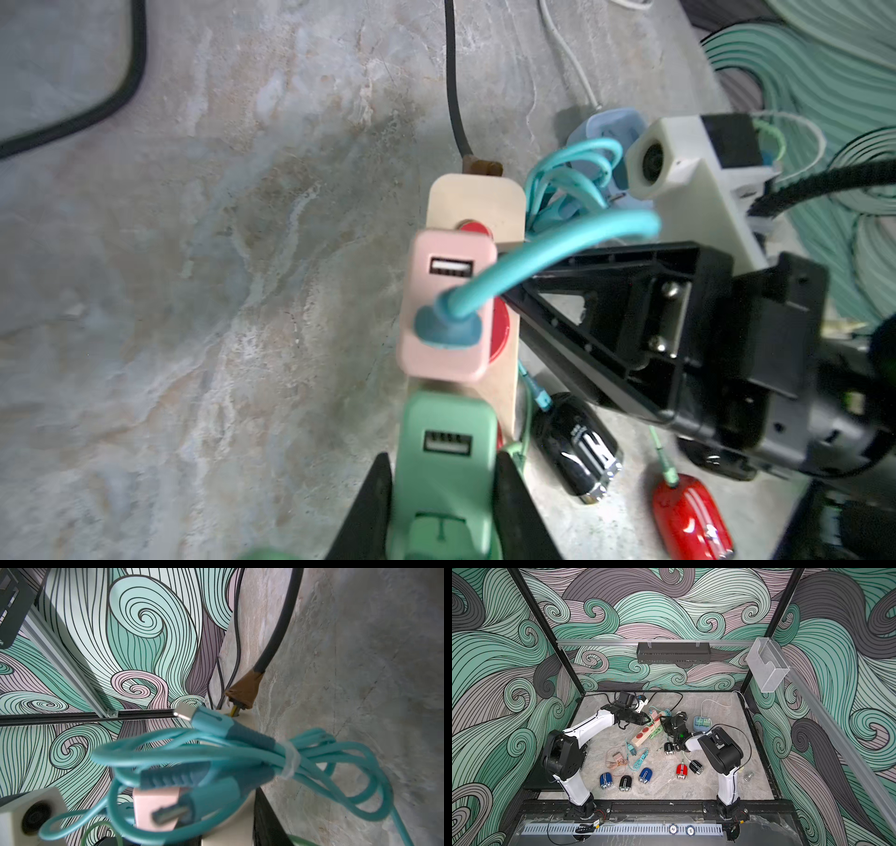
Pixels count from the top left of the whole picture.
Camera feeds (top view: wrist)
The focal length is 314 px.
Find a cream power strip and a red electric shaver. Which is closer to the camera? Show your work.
Cream power strip: at (478, 199), depth ≈ 14.3 cm
Red electric shaver: at (691, 518), depth ≈ 25.8 cm
Compare the depths: 14.3 < 25.8
Closer to the camera: cream power strip
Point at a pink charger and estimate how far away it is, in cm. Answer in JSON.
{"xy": [447, 360], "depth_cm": 8.5}
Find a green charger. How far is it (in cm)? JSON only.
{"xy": [446, 464], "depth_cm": 8.0}
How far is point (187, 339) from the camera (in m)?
0.189
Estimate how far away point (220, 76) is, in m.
0.220
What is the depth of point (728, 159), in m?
0.147
